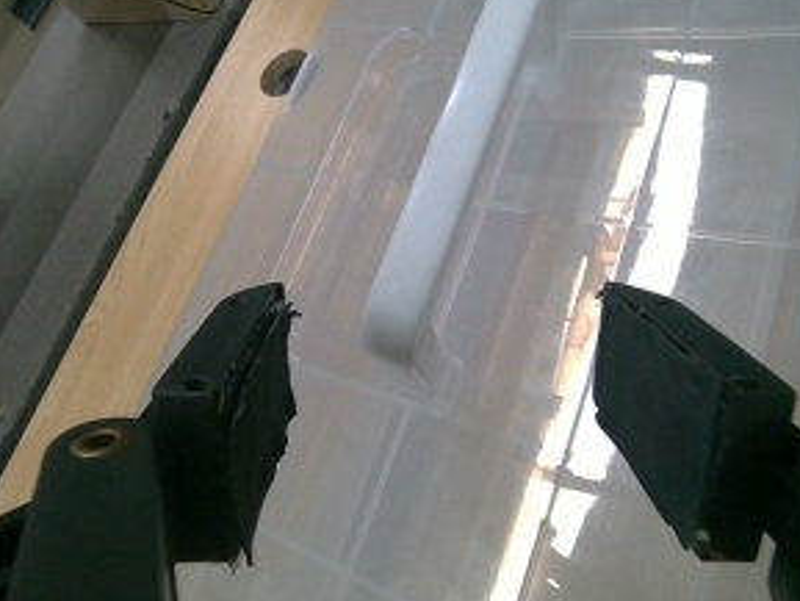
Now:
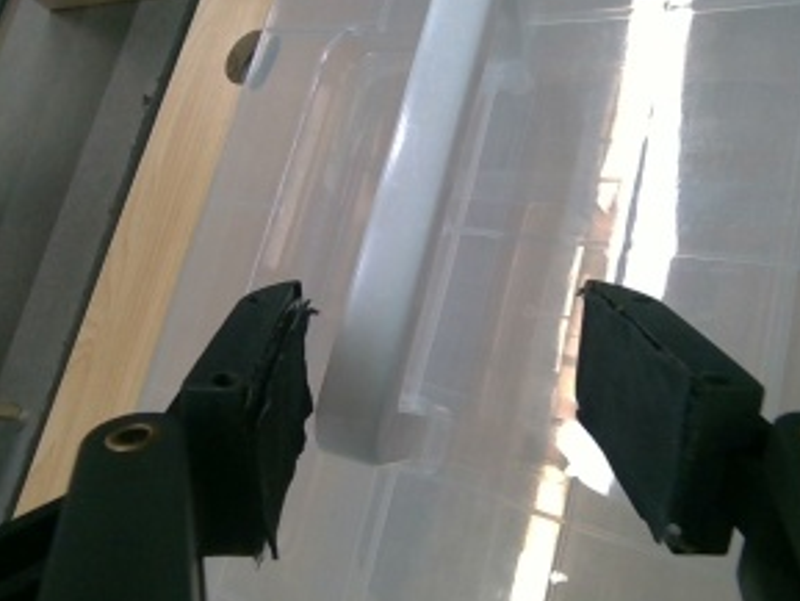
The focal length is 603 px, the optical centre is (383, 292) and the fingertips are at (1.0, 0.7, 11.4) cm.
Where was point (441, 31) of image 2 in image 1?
[500, 10]
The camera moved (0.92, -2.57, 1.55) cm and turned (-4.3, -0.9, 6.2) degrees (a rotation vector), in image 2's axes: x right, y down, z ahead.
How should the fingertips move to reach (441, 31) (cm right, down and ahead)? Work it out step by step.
Match in image 1: (500, 10)
Lens distortion: small
Without the rotation = (500, 10) rotated by (4.3, 0.9, -6.2) degrees = (480, -60)
Parallax in y = -60 - 31 = -91 px
Pixels from centre = -60 - 292 = -352 px
Depth = (focal length * move down - pixels from centre * move ahead) / parallax = (603 * (-2.57) - (-352) * 1.55) / (-91) = (-1549.71 - (-545.6)) / (-91) = -1004.11 / (-91) = 11.0 cm
Right of the camera = (x - centre x) * depth / focal length = (441 - 383) * 11.0 / 603 = 1.1 cm
Down from the camera = (y - centre y) * depth / focal length = (31 - 292) * 11.0 / 603 = -4.8 cm
From the fingertips = (right, down, depth) - fingertips = (1.1, -4.8, 11.0) - (1.0, 0.7, 11.4) = (0.1, -5.5, -0.4) cm
Would the fingertips close on that exact spot? no
